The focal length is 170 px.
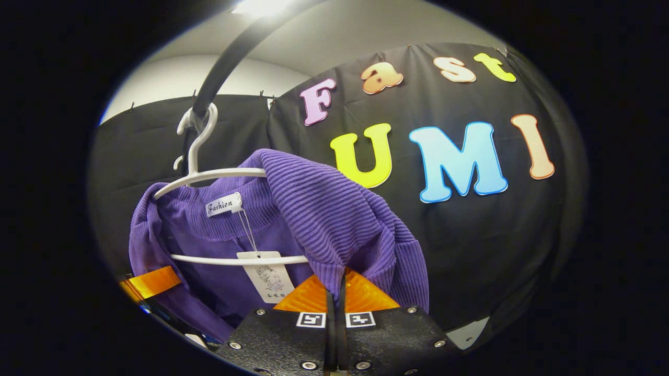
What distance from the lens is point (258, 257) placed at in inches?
5.71

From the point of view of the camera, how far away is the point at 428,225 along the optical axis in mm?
601

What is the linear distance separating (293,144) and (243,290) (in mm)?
1224

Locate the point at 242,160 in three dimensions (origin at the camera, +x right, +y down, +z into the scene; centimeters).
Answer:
(-68.8, -26.4, 108.1)

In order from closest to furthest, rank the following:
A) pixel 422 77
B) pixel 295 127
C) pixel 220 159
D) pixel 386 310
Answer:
1. pixel 386 310
2. pixel 422 77
3. pixel 220 159
4. pixel 295 127

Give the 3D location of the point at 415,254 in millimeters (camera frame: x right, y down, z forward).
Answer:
(75, 67, 134)

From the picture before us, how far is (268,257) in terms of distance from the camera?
14.4cm

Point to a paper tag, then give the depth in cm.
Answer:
(267,274), 14.4 cm

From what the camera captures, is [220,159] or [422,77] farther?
[220,159]

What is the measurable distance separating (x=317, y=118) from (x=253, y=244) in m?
1.113

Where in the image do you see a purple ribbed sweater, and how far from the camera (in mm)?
(323, 209), 117 mm

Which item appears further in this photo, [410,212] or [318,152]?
[318,152]

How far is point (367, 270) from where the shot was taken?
130 millimetres

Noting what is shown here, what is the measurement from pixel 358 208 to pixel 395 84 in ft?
3.092

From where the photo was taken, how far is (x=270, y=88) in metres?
1.738

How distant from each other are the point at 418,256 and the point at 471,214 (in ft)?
1.901

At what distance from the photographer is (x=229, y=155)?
3.354ft

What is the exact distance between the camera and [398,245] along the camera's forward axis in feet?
0.450

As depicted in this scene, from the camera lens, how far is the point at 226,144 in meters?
1.026
